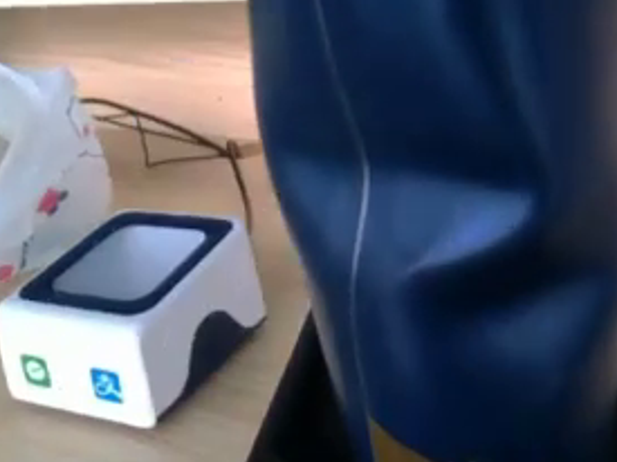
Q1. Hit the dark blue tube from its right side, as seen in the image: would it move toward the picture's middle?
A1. Yes

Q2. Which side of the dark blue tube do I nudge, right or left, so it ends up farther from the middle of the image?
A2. Left

